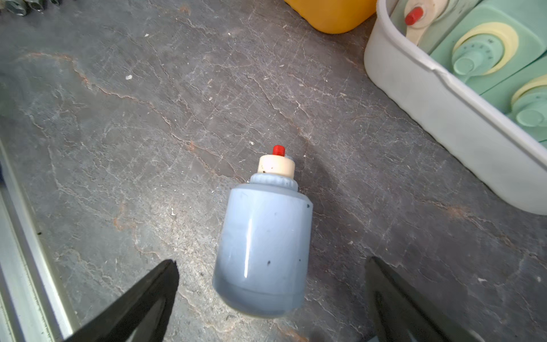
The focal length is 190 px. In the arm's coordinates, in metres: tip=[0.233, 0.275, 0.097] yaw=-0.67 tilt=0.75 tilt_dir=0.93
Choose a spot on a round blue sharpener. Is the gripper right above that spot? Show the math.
Round blue sharpener: at (263, 242)
Going straight down, the gripper lands at: (270, 273)
Gap right in the picture: about -0.004 m
Gap up in the picture: about 0.013 m
Picture right, in the arm's axes = (cos(yaw), sin(yaw)) = (cos(-0.67), sin(-0.67)) = (0.784, -0.621)
Picture up, in the arm's axes = (-sin(yaw), cos(yaw)) = (0.621, 0.784)
Move = gap right * picture right + gap up * picture up = -0.004 * (0.784, -0.621) + 0.013 * (0.621, 0.784) = (0.005, 0.013) m
New position = tip + move = (0.233, 0.275) + (0.005, 0.013) = (0.238, 0.288) m
Distance to move = sqrt(0.005^2 + 0.013^2) = 0.014 m
Lined up (within 0.02 m)? 0.014 < 0.02, so yes
